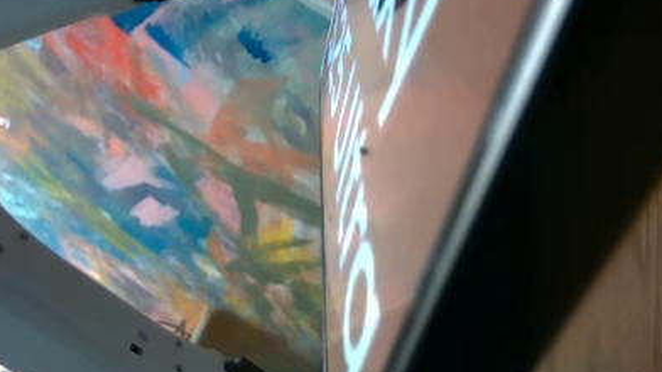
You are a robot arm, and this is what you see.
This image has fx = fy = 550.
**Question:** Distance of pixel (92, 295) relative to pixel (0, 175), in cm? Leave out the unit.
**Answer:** 125.1

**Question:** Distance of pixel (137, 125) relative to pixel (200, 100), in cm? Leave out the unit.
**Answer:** 18.3

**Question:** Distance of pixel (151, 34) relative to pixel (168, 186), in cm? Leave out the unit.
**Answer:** 40.0

